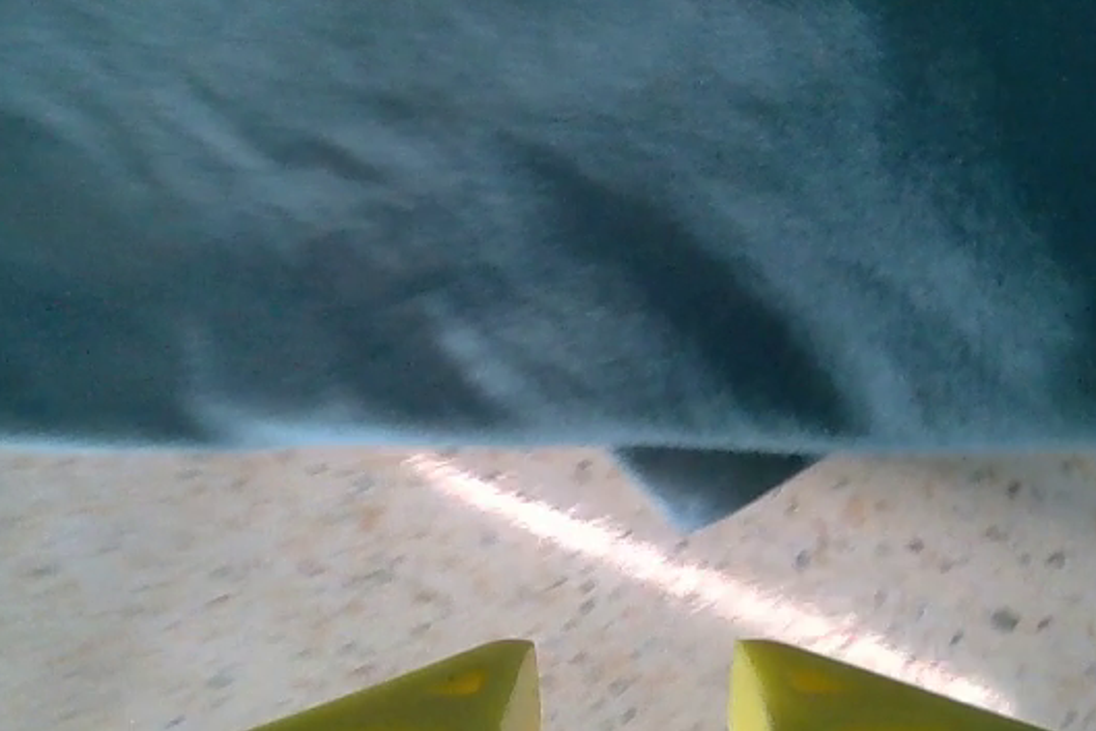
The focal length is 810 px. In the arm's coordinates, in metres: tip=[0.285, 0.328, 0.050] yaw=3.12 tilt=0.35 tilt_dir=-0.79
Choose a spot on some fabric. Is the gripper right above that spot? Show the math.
Fabric: pixel (726, 179)
Spot straight below the gripper: (695, 539)
Gap right in the picture ≈ 0.005 m
Gap up in the picture ≈ 0.056 m
Picture right, in the arm's axes = (cos(yaw), sin(yaw)) = (cos(3.12), sin(3.12)) = (-1.000, 0.022)
Picture up, in the arm's axes = (-sin(yaw), cos(yaw)) = (-0.022, -1.000)
Move = gap right × picture right + gap up × picture up = 0.005 × (-1.000, 0.022) + 0.056 × (-0.022, -1.000) = (-0.006, -0.056) m
Goal = tip + move = (0.285, 0.328) + (-0.006, -0.056) = (0.279, 0.272) m
Distance to move = √((-0.006)² + (-0.056)²) = 0.056 m
Lined up (within 0.02 m)? 0.056 ≥ 0.02, so no
